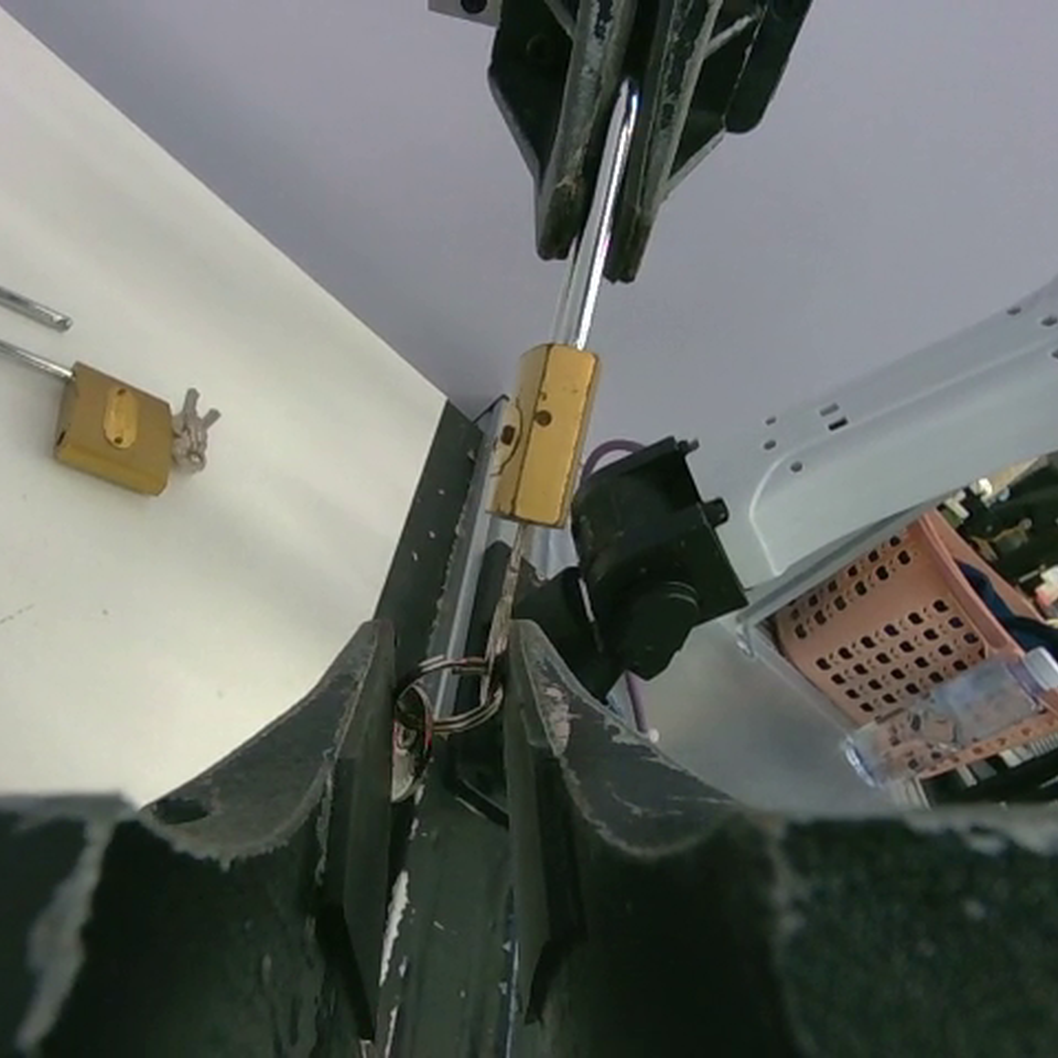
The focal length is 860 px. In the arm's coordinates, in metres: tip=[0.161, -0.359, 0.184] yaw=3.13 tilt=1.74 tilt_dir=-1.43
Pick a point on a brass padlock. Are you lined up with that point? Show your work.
Brass padlock: at (120, 430)
Where the gripper would land if it went straight down: (40, 996)
Offset right in the image: about -0.056 m (as if seen from straight overhead; perspective puts the point's pixel right of the landing spot)
Offset up in the image: about 0.209 m
Image right, in the arm's axes = (cos(yaw), sin(yaw)) = (cos(3.13), sin(3.13)) = (-1.000, 0.012)
Image up, in the arm's axes = (-sin(yaw), cos(yaw)) = (-0.012, -1.000)
Move = offset right * image right + offset up * image up = -0.056 * (-1.000, 0.012) + 0.209 * (-0.012, -1.000) = (0.053, -0.210) m
Goal = tip + move = (0.161, -0.359) + (0.053, -0.210) = (0.214, -0.569) m
Distance to move = sqrt(0.053^2 + (-0.210)^2) = 0.217 m
Lined up (within 0.02 m)? 0.217 >= 0.02, so no
